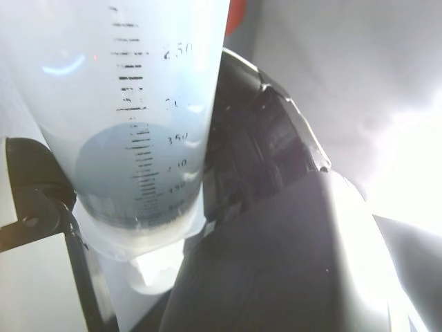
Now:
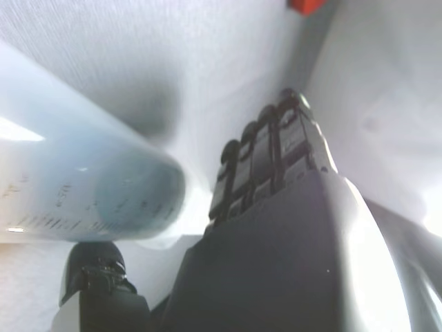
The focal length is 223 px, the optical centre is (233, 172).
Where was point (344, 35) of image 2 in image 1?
[264, 42]
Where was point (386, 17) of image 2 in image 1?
[292, 25]
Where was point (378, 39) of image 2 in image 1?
[289, 43]
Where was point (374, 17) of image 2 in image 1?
[283, 25]
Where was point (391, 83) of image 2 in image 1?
[306, 78]
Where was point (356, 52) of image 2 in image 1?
[275, 56]
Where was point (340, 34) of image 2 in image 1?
[260, 41]
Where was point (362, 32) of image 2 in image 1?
[277, 38]
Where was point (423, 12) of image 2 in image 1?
[318, 18]
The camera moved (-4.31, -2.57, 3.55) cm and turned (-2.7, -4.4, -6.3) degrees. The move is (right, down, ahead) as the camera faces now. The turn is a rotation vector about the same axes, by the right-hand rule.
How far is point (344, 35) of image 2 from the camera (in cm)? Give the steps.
Match in image 1: (264, 42)
Lens distortion: small
With the camera's turn undone = (264, 42) rotated by (2.7, 4.4, 6.3) degrees = (298, 31)
Disparity in x = 298 - 344 = -46 px
Pixels from centre = 298 - 233 = 65 px
Depth = (focal length * move right - pixels from centre * move ahead) / disparity = (223 * (-4.31) - 65 * 3.55) / (-46) = (-961.13 - 230.75) / (-46) = -1191.88 / (-46) = 25.9 cm
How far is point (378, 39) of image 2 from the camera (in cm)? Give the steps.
Match in image 1: (289, 43)
Lens distortion: small
With the camera's turn undone = (289, 43) rotated by (2.7, 4.4, 6.3) degrees = (325, 33)
Disparity in x = 325 - 378 = -53 px
Pixels from centre = 325 - 233 = 92 px
Depth = (focal length * move right - pixels from centre * move ahead) / disparity = (223 * (-4.31) - 92 * 3.55) / (-53) = (-961.13 - 326.6) / (-53) = -1287.73 / (-53) = 24.3 cm
